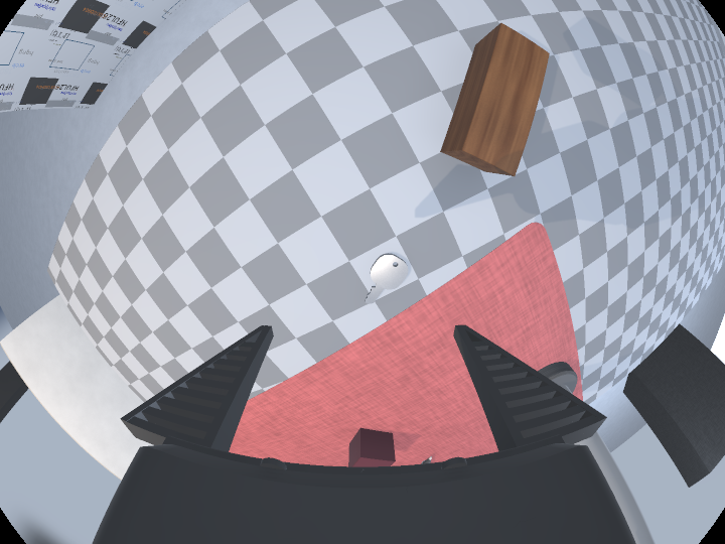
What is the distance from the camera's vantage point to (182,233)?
0.609 feet

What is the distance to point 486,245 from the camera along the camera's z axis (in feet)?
0.631

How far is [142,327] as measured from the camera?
0.226 m

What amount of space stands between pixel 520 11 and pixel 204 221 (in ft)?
1.000

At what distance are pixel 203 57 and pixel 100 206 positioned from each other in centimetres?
17.5

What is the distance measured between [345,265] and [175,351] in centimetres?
21.6

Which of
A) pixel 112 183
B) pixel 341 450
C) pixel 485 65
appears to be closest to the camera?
pixel 485 65

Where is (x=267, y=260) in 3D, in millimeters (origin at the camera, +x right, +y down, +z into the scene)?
(-72, -9, 196)

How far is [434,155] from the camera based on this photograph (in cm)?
16.7

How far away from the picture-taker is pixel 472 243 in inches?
7.55

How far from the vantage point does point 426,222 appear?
18.5 centimetres

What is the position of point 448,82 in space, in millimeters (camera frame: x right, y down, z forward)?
(59, -129, 145)

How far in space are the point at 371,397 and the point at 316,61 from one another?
0.969 ft

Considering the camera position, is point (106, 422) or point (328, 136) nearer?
point (328, 136)

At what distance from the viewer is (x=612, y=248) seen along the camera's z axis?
0.192 m

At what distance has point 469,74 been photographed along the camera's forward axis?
13.4 centimetres

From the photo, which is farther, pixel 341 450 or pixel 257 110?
pixel 341 450
